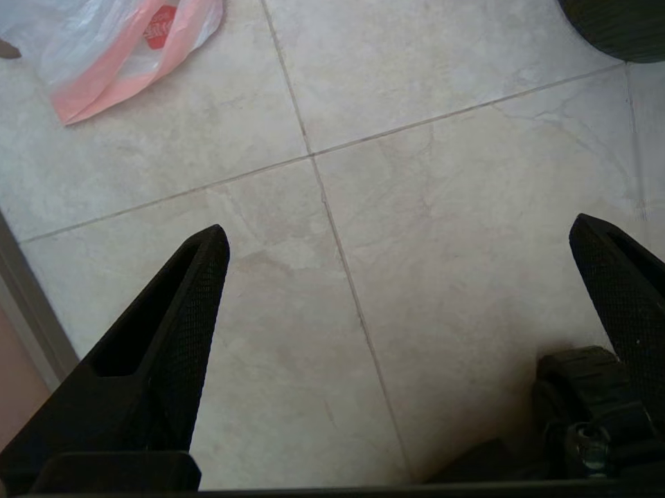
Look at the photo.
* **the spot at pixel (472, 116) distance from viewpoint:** 16.7in
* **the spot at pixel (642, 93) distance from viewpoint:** 16.7in
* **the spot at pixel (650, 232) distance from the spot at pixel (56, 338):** 24.4in
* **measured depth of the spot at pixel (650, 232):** 18.1in
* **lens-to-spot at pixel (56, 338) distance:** 18.0in
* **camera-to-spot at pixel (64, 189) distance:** 17.1in
